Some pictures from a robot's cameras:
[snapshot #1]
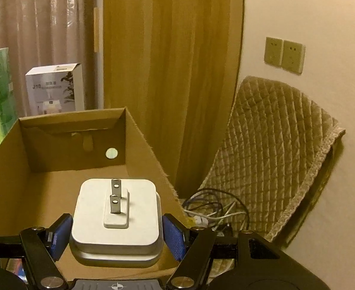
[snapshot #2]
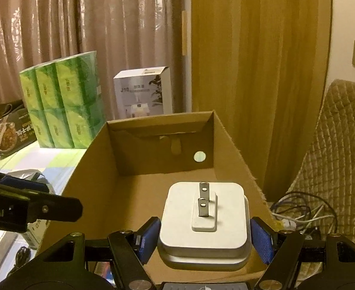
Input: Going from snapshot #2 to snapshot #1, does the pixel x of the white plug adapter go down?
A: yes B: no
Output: A
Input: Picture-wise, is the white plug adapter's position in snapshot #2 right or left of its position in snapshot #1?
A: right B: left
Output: A
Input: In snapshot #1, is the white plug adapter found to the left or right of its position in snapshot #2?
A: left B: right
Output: A
